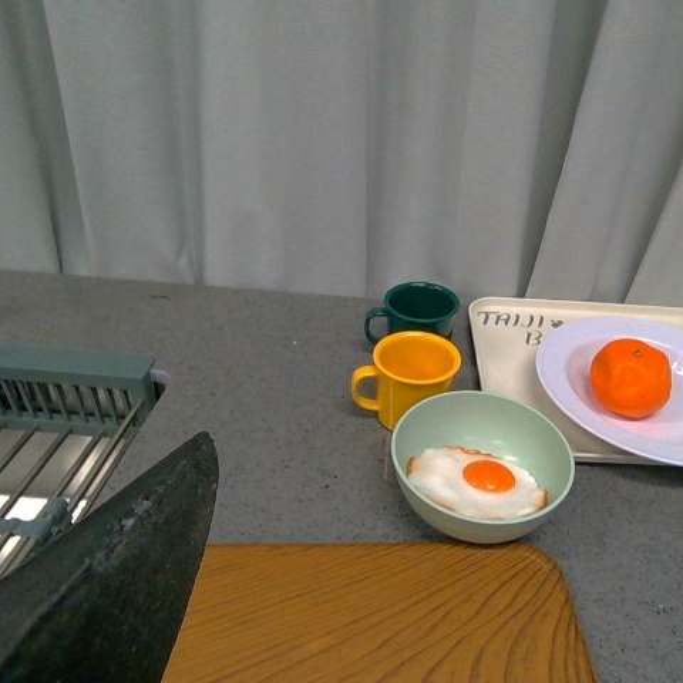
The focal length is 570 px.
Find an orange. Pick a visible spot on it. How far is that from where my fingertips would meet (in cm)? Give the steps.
Where the fingertips would meet: at (455, 453), depth ≈ 10.2 cm
Orange: at (631, 370), depth ≈ 51.6 cm
Forward = object depth - fingertip depth = 51.6 - 10.2 = 41.4 cm
Right of the fingertips ≈ 20.2 cm
Down from the fingertips ≈ 0.1 cm
Distance = sqrt(forward^2 + right^2 + down^2) = sqrt(41.4^2 + 20.2^2 + 0.1^2) = 46.1 cm
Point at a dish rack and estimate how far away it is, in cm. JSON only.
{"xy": [43, 420], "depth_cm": 59.3}
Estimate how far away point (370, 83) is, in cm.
58.7
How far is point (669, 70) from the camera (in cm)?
56.3
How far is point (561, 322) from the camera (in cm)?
68.8
